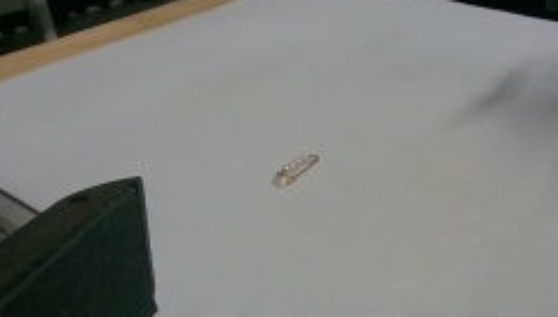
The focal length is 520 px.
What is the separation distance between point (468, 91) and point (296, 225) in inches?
8.46

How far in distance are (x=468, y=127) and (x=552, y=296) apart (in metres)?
0.159

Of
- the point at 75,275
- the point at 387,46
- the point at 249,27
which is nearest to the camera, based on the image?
the point at 75,275

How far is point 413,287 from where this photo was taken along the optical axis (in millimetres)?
236

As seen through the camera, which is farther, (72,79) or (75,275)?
(72,79)

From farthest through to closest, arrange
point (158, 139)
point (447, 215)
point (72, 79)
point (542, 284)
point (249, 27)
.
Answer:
1. point (249, 27)
2. point (72, 79)
3. point (158, 139)
4. point (447, 215)
5. point (542, 284)

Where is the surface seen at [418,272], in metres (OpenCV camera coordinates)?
(0.068, 0.056, 0.243)

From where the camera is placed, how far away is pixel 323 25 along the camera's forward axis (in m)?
0.540

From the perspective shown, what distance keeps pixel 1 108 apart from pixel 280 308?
27.8 cm

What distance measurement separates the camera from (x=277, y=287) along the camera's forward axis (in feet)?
0.790

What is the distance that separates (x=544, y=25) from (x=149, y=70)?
0.418 metres

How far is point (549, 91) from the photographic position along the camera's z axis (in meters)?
0.404

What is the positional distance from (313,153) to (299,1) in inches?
12.98

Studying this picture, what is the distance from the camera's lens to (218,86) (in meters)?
0.421

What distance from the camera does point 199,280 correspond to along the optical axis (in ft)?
0.813

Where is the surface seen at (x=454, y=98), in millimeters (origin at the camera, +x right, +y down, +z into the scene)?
(139, -48, 397)

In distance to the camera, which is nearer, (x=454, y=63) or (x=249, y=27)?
(x=454, y=63)

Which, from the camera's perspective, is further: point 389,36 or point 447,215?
point 389,36

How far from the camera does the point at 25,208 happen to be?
20.2 centimetres

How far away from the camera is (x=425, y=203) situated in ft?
0.944

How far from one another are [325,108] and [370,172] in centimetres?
9.0

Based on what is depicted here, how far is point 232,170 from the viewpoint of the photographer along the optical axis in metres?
0.324

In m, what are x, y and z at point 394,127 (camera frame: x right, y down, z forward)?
(0.083, -0.022, 0.361)
